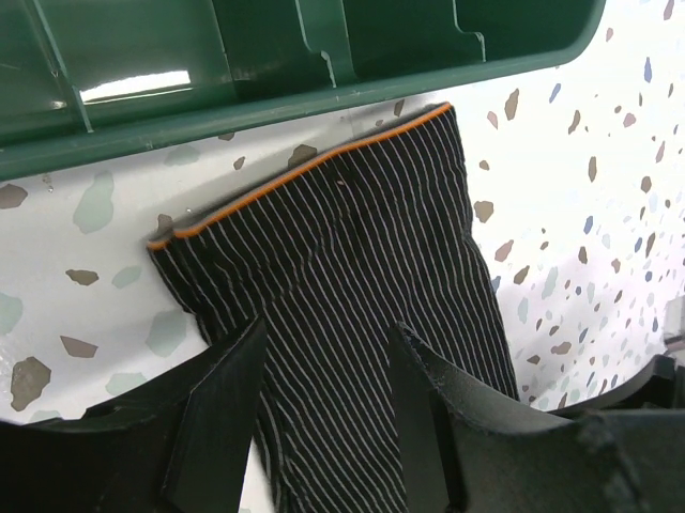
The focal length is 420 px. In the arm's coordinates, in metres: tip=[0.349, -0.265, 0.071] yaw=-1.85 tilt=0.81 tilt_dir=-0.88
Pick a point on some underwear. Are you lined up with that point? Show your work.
Underwear: at (350, 246)
Spot straight below the gripper: (274, 295)
Gap right in the picture ~ 0.040 m
Gap up in the picture ~ 0.019 m
Picture right, in the arm's axes = (cos(yaw), sin(yaw)) = (cos(-1.85), sin(-1.85)) = (-0.276, -0.961)
Picture up, in the arm's axes = (-sin(yaw), cos(yaw)) = (0.961, -0.276)
Move = gap right * picture right + gap up * picture up = 0.040 * (-0.276, -0.961) + 0.019 * (0.961, -0.276) = (0.007, -0.044) m
Goal = tip + move = (0.349, -0.265) + (0.007, -0.044) = (0.356, -0.309) m
Distance to move = sqrt(0.007**2 + (-0.044)**2) = 0.045 m
Lined up (within 0.02 m)? 0.045 >= 0.02, so no
